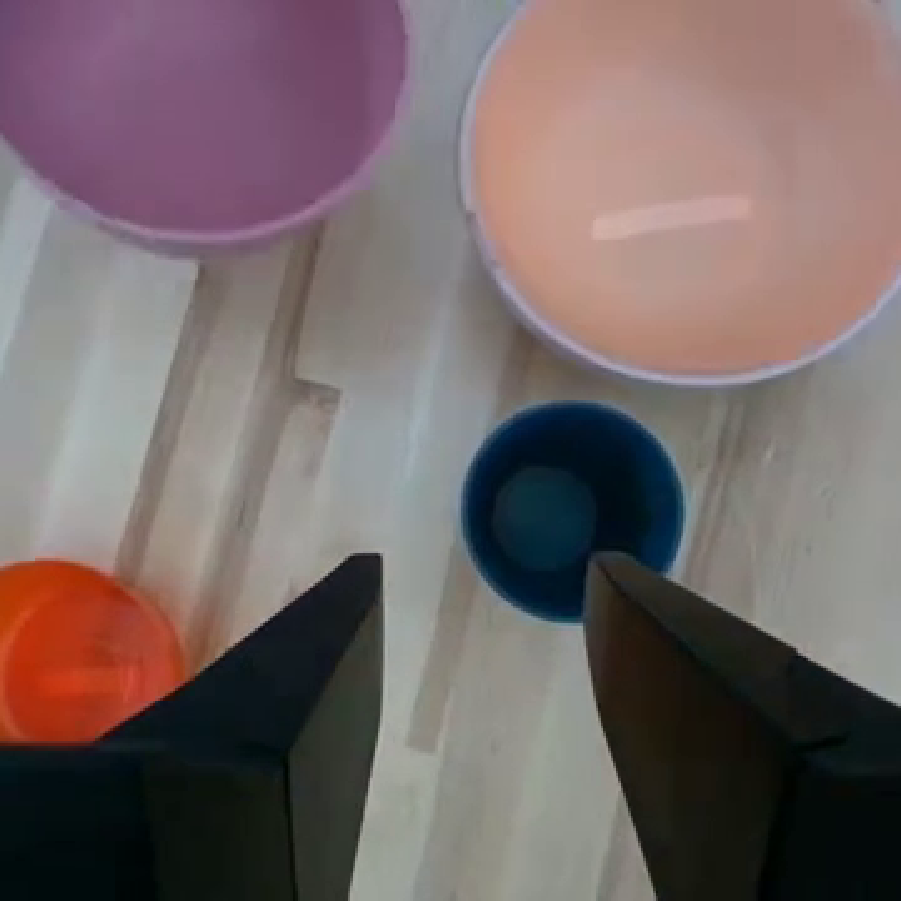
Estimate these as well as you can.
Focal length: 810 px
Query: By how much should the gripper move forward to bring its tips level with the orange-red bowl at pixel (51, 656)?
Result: Approximately 24.5 centimeters.
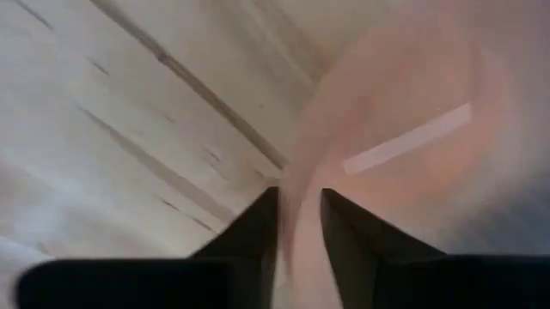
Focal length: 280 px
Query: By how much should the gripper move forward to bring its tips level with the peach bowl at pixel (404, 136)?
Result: Approximately 5.4 centimeters.
